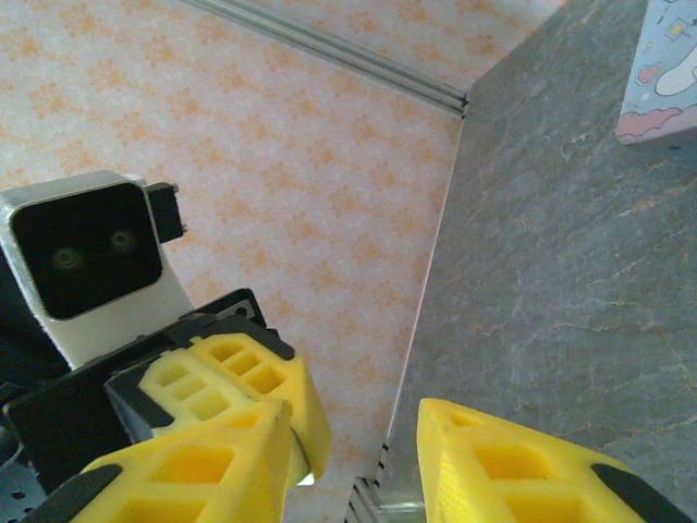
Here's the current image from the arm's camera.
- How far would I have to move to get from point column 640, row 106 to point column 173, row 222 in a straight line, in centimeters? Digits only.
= 30.1
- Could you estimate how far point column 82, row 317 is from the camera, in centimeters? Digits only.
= 15.3
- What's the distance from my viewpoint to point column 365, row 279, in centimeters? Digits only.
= 78.4
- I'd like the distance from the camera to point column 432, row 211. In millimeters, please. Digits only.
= 826
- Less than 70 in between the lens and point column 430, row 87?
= Yes.
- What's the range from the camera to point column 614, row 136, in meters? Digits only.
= 0.399
